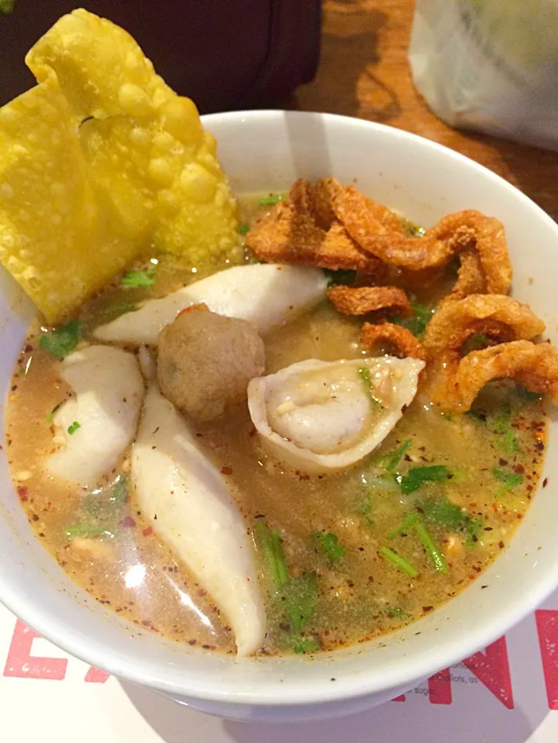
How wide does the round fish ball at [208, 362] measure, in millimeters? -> 28 mm
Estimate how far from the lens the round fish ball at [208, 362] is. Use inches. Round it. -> 10 in
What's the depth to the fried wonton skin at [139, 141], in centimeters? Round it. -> 26 cm
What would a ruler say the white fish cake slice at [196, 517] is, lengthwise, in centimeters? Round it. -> 7 cm
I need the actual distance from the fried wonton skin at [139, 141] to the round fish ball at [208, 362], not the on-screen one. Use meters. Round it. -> 0.07 m
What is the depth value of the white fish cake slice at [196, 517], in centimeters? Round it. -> 23 cm
